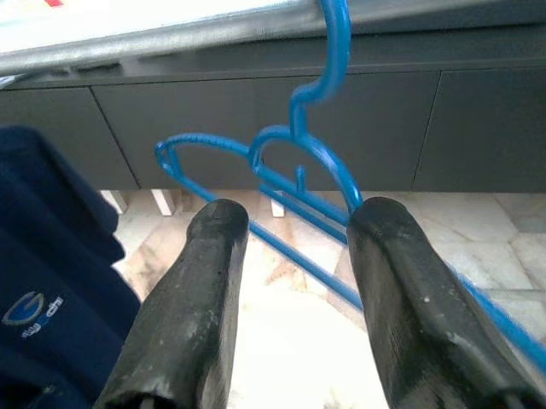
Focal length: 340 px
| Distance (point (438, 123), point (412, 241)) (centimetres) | 68.7 |
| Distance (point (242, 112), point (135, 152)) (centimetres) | 31.6 |
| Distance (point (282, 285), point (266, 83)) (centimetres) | 52.3 |
